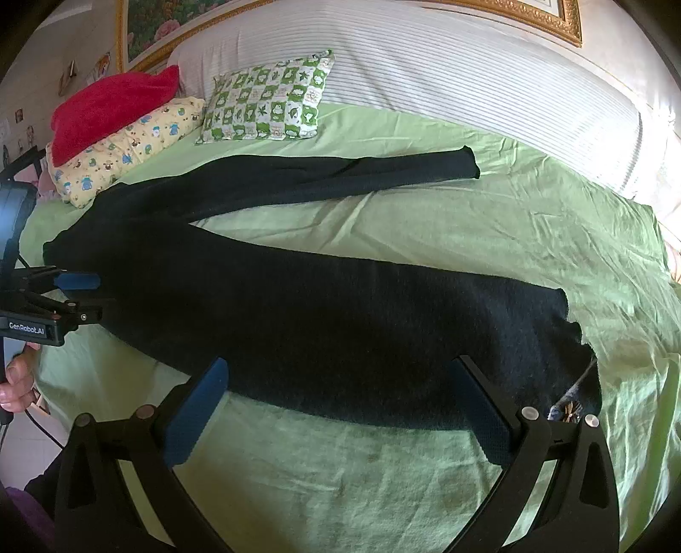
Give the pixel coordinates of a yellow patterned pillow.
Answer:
(127,145)

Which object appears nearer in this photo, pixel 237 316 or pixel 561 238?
pixel 237 316

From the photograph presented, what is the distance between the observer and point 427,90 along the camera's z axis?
419 millimetres

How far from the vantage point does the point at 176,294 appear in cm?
17.5

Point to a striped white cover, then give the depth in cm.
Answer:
(468, 85), 38.2 cm

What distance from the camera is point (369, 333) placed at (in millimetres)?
137

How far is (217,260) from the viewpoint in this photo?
7.72 inches

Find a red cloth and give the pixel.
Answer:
(110, 110)

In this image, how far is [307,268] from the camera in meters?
0.180

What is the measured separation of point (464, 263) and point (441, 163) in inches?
7.35

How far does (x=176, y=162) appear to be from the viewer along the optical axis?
0.462m

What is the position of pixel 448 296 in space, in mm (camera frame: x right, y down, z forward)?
(65, 9, 145)

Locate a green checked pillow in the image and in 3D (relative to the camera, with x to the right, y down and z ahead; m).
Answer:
(267, 103), at (-0.151, -0.377, 0.450)

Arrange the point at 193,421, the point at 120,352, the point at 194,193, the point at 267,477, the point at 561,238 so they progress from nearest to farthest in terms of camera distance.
the point at 193,421, the point at 267,477, the point at 120,352, the point at 561,238, the point at 194,193

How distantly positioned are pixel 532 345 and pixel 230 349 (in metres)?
0.179

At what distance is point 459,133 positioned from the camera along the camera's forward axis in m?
0.420

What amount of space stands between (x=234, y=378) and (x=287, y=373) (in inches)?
1.23

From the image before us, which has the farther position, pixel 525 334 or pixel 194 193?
pixel 194 193

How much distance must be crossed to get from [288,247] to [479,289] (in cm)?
16.7

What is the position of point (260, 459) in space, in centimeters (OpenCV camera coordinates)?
(-3.8, 8.6, 10.1)

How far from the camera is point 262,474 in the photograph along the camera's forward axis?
95 millimetres
